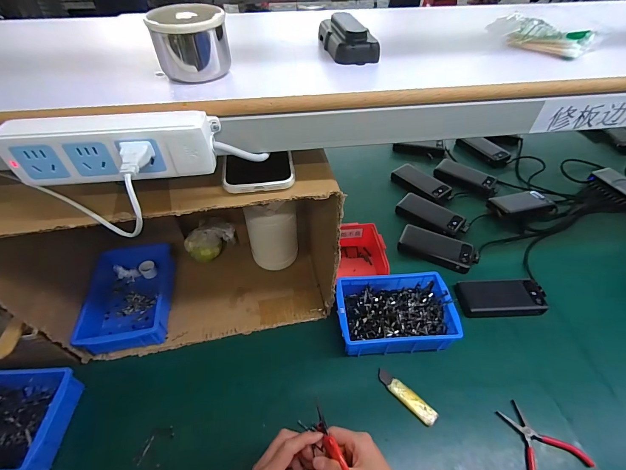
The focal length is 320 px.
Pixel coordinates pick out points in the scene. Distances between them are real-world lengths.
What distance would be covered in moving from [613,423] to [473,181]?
0.588m

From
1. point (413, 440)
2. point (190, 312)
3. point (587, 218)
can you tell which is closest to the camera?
point (413, 440)

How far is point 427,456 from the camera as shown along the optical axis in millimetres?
474

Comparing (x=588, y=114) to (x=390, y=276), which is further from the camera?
(x=390, y=276)

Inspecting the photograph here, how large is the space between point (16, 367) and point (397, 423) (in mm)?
707

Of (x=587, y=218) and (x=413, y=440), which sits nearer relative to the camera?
(x=413, y=440)

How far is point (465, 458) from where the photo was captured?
47.3cm

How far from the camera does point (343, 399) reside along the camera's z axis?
0.531 metres

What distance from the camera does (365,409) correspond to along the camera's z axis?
0.520 metres

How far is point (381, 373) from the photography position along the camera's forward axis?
0.549m

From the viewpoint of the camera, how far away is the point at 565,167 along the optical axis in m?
0.939

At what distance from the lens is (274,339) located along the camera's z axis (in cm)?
59.9

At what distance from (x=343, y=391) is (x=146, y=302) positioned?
0.426 metres

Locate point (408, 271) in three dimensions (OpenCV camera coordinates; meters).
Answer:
(0.215, 0.082, 0.716)

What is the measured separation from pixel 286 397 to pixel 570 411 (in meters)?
0.464

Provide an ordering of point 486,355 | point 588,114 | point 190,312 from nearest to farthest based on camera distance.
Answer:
point 588,114, point 486,355, point 190,312

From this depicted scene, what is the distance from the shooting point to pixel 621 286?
0.691m

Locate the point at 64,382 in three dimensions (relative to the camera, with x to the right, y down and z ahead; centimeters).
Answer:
(-38.3, 22.7, 48.9)

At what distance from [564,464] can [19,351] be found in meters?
0.948

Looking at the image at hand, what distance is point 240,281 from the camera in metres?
0.695

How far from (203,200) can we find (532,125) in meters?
0.376

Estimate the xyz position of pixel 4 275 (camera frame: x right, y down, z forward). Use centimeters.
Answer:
(-40.0, 5.2, 41.1)
